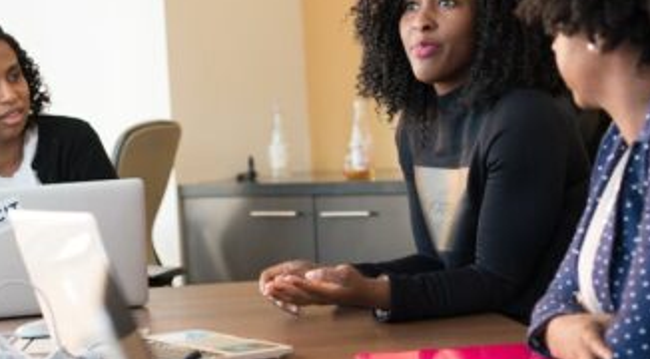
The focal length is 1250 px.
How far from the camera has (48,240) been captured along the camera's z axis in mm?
1656

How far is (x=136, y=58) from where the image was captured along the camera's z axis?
15.2 ft

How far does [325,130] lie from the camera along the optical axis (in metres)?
5.08

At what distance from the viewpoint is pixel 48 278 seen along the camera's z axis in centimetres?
173

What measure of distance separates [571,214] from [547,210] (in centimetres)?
8

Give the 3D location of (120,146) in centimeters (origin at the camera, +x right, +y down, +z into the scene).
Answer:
(-63, -10, 378)

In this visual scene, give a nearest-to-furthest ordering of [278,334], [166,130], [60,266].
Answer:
1. [60,266]
2. [278,334]
3. [166,130]

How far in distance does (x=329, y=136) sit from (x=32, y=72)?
69.6 inches

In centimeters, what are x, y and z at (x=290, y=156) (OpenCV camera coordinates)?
(-14, -9, 499)

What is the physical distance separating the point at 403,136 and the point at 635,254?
3.74ft

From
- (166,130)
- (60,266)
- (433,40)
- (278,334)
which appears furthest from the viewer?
(166,130)

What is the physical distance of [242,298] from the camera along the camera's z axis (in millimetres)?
2494

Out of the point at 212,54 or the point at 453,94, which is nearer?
the point at 453,94

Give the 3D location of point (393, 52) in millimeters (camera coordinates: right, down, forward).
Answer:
(146, -269, 2647)

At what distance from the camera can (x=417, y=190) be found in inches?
102

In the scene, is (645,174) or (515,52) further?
(515,52)

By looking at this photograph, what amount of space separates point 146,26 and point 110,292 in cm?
366

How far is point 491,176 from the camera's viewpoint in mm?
2238

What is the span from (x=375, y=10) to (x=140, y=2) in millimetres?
2142

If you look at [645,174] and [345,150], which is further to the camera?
[345,150]

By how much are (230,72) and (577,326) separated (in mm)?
3291

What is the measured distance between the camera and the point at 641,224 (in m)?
1.58

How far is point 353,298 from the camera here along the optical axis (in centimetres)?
211
